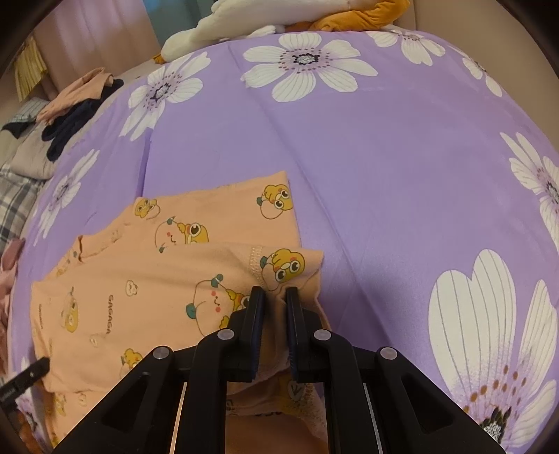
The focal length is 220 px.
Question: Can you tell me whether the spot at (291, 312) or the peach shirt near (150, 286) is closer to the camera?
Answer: the spot at (291, 312)

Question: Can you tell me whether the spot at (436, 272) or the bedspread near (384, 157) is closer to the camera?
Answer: the spot at (436, 272)

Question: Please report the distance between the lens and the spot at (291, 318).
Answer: 3.4 inches

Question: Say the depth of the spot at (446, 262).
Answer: 4.2 inches

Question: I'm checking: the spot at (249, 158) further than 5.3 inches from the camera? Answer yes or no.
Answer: yes

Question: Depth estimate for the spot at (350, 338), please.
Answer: 3.9 inches

